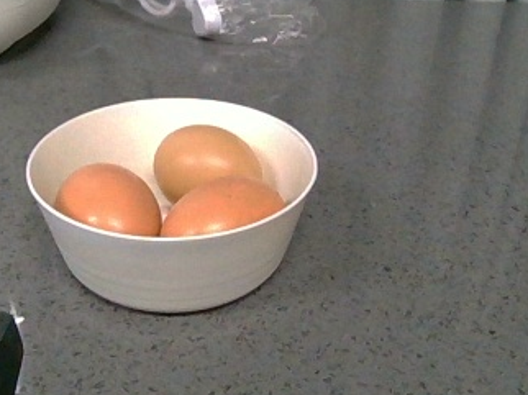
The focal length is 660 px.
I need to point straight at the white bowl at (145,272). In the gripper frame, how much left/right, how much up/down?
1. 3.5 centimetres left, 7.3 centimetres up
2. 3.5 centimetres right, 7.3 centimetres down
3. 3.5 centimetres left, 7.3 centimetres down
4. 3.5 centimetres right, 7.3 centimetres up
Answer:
3. 3.5 centimetres left, 7.3 centimetres down
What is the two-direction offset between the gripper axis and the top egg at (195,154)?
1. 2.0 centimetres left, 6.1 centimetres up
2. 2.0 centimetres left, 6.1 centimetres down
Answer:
2. 2.0 centimetres left, 6.1 centimetres down
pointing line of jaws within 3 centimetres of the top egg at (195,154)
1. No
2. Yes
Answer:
1. No
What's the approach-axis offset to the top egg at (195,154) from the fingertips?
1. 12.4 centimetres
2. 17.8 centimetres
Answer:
2. 17.8 centimetres
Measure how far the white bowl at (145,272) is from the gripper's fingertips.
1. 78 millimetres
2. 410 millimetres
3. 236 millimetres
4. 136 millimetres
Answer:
4. 136 millimetres
